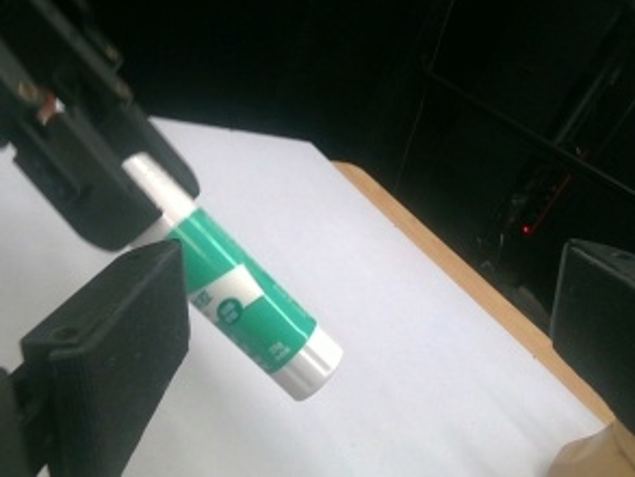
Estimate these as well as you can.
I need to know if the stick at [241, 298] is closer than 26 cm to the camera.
Yes.
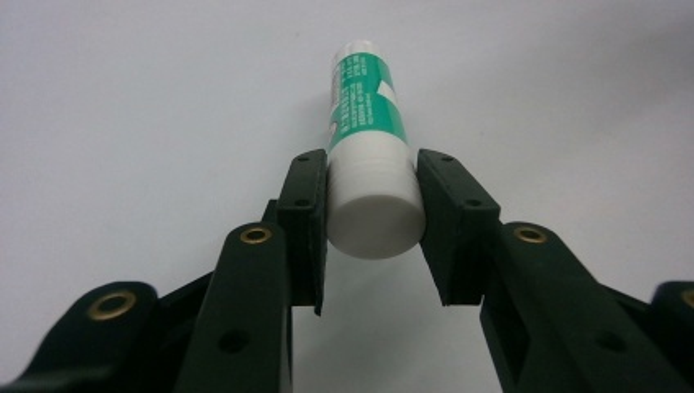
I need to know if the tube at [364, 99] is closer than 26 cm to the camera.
Yes.
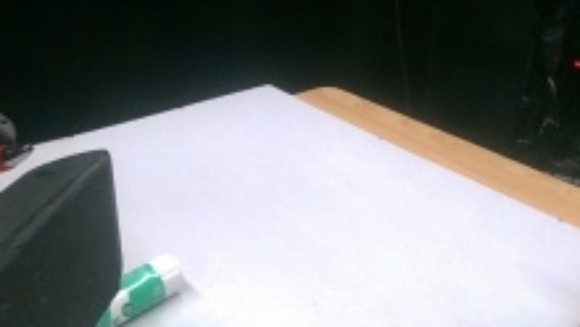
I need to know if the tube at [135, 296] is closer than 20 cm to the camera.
No.
